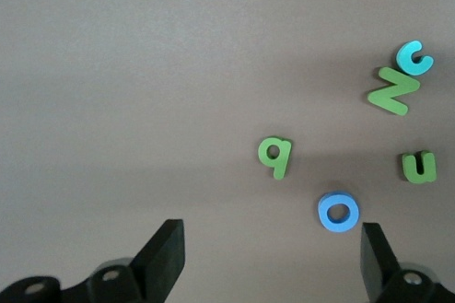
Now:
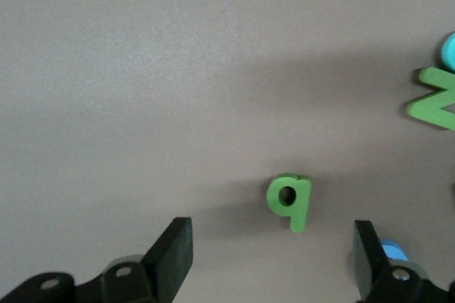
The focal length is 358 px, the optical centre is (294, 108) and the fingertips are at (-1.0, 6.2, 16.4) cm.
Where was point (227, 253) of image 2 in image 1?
[225, 191]
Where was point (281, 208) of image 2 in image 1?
[268, 160]
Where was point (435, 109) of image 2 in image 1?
[386, 98]
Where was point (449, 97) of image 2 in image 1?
[397, 90]
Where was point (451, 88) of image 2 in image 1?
[400, 84]
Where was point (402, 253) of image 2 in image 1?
[354, 203]
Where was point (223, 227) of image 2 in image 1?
[222, 170]
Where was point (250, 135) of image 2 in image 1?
[249, 105]
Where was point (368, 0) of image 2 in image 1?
[346, 13]
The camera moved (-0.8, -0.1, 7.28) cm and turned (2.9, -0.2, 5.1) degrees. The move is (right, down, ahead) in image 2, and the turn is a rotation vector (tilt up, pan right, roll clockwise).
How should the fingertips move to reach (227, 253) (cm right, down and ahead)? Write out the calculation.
Same point in image 1: (225, 191)
Lens distortion: small
Without the rotation = (225, 191) rotated by (-2.9, 0.2, -5.1) degrees = (234, 216)
Parallax in y = 216 − 253 = -37 px
Pixels from centre = 216 − 108 = 108 px
Depth = (focal length × move down − pixels from centre × move ahead) / parallax = (358 × (-0.1) − 108 × 7.28) / (-37) = (-35.8 − 786.24) / (-37) = -822.04 / (-37) = 22.2 cm
Right of the camera = (x − centre x) × depth / focal length = (227 − 294) × 22.2 / 358 = -4.2 cm
Down from the camera = (y − centre y) × depth / focal length = (253 − 108) × 22.2 / 358 = 9.0 cm
From the fingertips = (right, down, depth) − fingertips = (-4.2, 9.0, 22.2) − (-1.0, 6.2, 16.4) = (-3.2, 2.8, 5.8) cm
If I closed now, would that point be between the fingertips? no
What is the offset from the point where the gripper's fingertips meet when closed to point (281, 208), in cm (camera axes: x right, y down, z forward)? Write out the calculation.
Same point in image 1: (268, 160)
Lens distortion: small
Without the rotation = (268, 160) rotated by (-2.9, 0.2, -5.1) degrees = (275, 181)
Parallax in y = 181 − 208 = -27 px
Pixels from centre = 181 − 108 = 73 px
Depth = (focal length × move down − pixels from centre × move ahead) / parallax = (358 × (-0.1) − 73 × 7.28) / (-27) = (-35.8 − 531.44) / (-27) = -567.24 / (-27) = 21.0 cm
Right of the camera = (x − centre x) × depth / focal length = (281 − 294) × 21.0 / 358 = -0.8 cm
Down from the camera = (y − centre y) × depth / focal length = (208 − 108) × 21.0 / 358 = 5.9 cm
From the fingertips = (right, down, depth) − fingertips = (-0.8, 5.9, 21.0) − (-1.0, 6.2, 16.4) = (0.2, -0.3, 4.6) cm
If I closed now, would that point be between the fingertips? no
